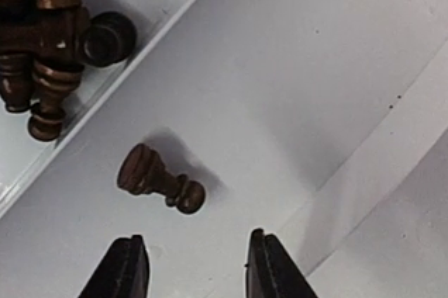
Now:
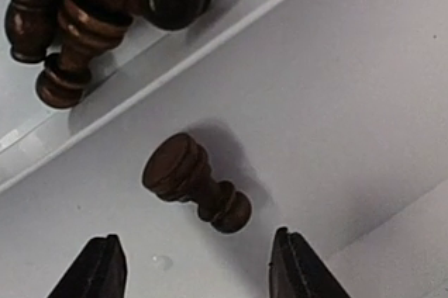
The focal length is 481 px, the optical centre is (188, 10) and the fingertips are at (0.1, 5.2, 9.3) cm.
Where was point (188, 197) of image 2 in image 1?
[151, 189]
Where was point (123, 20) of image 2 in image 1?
[76, 68]
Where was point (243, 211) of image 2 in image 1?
[197, 193]
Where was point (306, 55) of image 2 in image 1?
[217, 66]
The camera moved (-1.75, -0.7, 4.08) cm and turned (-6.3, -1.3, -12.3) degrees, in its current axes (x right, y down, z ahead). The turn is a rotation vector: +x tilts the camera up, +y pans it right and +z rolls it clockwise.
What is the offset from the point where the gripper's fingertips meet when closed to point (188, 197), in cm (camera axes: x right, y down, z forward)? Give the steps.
Same point in image 1: (151, 189)
Lens distortion: noticeable, but triangulation still works here
Without the rotation = (151, 189) rotated by (6.3, 1.3, 12.3) degrees = (132, 121)
Shift in y = 121 - 197 = -76 px
Pixels from centre = 121 - 10 = 111 px
Depth = (focal length * move down - pixels from centre * move ahead) / shift = (481 * (-0.7) - 111 * 4.08) / (-76) = (-336.7 - 452.88) / (-76) = -789.58 / (-76) = 10.4 cm
Right of the camera: about 0.0 cm
Down from the camera: about 4.3 cm
From the fingertips = (right, down, depth) - fingertips = (0.0, 4.3, 10.4) - (0.1, 5.2, 9.3) = (-0.1, -0.9, 1.1) cm
Between the fingers? maybe
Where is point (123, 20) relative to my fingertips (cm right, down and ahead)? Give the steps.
Same point in image 1: (76, 68)
Lens distortion: too large to triangulate
Estimated depth: about 9.8 cm
Right of the camera = (x - centre x) * depth / focal length = (123 - 188) * 9.8 / 481 = -1.3 cm
Down from the camera = (y - centre y) * depth / focal length = (20 - 10) * 9.8 / 481 = 0.2 cm
From the fingertips = (right, down, depth) - fingertips = (-1.3, 0.2, 9.8) - (0.1, 5.2, 9.3) = (-1.4, -5.0, 0.5) cm
Between the fingers? no
